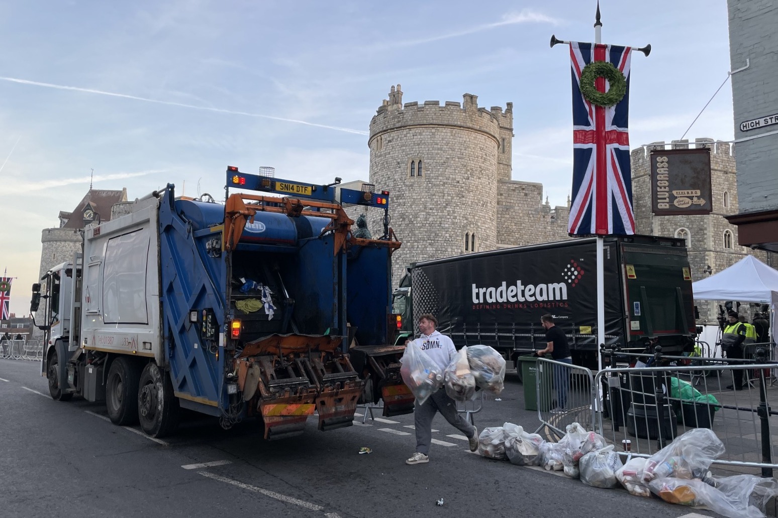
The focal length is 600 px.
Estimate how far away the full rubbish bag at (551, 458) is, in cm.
644.5
